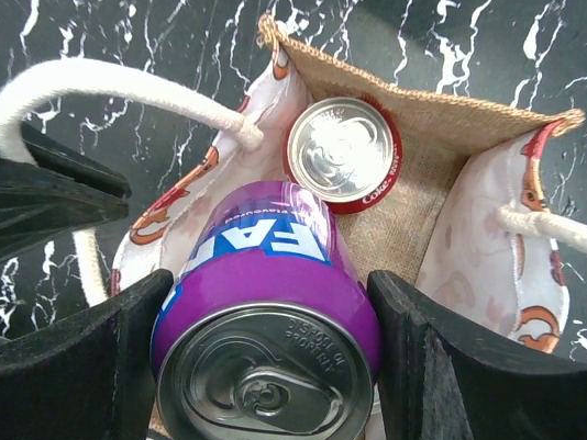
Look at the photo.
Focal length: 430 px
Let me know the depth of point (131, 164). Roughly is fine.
Depth: 36cm.
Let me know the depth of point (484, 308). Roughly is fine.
Depth: 23cm.
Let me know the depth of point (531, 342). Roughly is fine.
Depth: 19cm.
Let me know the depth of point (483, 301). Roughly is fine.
Depth: 23cm.
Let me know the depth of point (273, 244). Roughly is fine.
Depth: 12cm.
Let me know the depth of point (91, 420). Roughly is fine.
Depth: 8cm.
